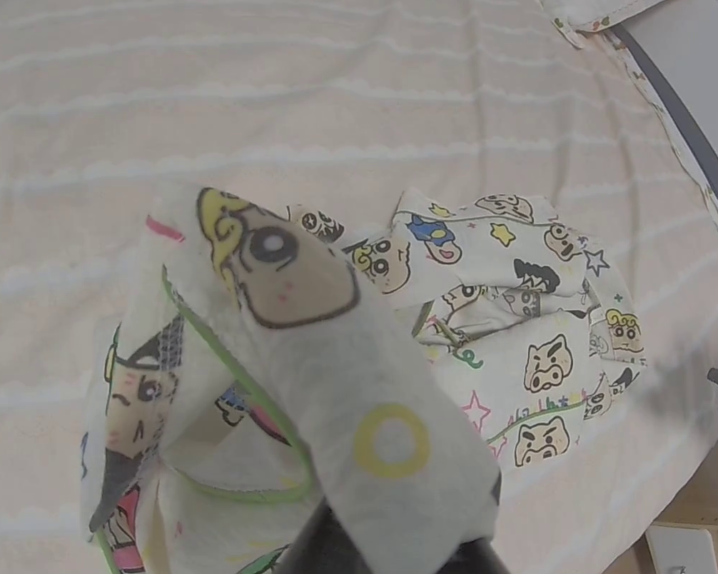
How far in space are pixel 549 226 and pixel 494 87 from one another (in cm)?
22.4

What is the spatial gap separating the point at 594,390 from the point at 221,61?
0.438 m

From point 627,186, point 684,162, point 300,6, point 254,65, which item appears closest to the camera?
point 254,65

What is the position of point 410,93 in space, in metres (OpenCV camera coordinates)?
(0.052, -0.200, 0.351)

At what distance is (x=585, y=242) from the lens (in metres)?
0.305

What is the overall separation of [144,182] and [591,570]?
1.610 ft

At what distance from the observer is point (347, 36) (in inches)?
14.03

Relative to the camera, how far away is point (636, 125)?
50.2 cm

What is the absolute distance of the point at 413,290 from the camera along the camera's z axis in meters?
0.229

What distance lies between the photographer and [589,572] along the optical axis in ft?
0.806

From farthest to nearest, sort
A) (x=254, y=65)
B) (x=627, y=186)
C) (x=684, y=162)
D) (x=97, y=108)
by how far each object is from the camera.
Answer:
(x=684, y=162), (x=627, y=186), (x=254, y=65), (x=97, y=108)

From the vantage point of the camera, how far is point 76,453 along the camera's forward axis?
0.184 m

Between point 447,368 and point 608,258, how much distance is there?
0.220 metres

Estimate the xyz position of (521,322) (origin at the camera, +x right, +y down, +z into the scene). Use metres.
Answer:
(0.122, 0.028, 0.263)

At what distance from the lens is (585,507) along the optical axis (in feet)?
0.844

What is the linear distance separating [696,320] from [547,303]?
0.319 metres

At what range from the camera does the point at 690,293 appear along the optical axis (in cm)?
39.1

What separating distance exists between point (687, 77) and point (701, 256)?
1.617 ft

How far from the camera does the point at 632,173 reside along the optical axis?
0.424 m

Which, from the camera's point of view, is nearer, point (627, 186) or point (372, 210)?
point (372, 210)

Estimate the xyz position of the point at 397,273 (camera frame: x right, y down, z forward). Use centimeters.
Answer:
(2.4, -0.8, 22.8)

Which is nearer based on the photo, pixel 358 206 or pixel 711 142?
pixel 358 206

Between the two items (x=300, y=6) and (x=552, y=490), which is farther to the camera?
(x=300, y=6)
